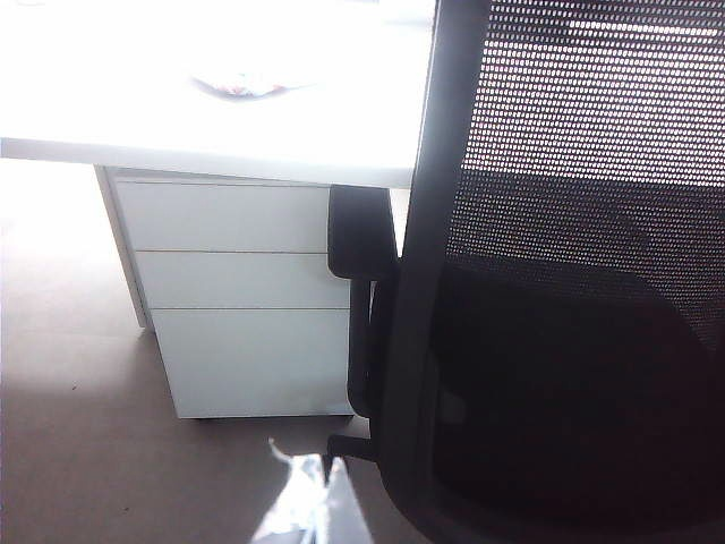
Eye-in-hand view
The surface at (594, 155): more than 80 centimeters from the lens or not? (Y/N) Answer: N
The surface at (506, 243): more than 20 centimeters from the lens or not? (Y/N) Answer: Y
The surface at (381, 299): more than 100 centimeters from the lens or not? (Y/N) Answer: N
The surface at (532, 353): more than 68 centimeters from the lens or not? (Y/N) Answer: N
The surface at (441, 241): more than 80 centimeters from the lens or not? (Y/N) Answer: N
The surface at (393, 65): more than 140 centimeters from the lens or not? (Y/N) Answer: N
